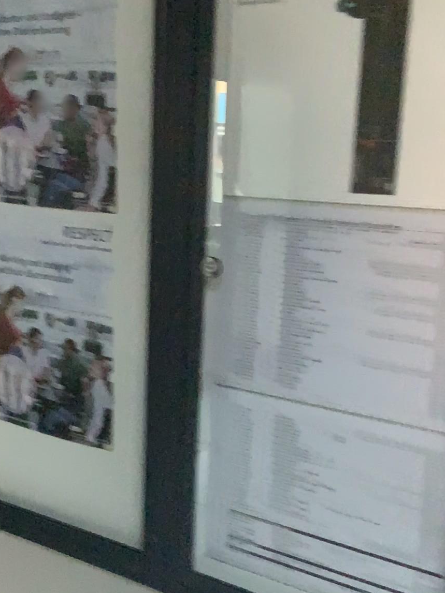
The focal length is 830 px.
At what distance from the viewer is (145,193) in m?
1.36

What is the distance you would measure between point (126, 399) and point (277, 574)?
390mm

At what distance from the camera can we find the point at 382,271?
1.17 meters

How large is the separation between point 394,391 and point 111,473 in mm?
578

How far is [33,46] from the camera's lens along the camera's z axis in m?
1.46

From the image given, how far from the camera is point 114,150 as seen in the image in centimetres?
139

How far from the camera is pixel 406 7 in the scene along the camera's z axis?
110cm

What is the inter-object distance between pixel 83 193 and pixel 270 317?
0.41 meters

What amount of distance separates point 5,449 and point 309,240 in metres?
0.80

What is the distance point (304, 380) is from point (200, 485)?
28cm

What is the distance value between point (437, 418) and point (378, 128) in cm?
41

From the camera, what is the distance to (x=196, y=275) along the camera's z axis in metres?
1.29

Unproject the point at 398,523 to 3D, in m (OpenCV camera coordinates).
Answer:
(0.26, 0.33, 1.21)

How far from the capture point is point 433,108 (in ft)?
3.62

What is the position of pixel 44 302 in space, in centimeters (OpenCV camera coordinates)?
(-33, 1, 152)

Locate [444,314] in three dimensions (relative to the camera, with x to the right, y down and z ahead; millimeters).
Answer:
(302, 24, 1133)

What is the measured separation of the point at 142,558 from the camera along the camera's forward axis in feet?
4.70

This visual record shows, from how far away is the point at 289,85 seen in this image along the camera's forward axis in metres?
1.21
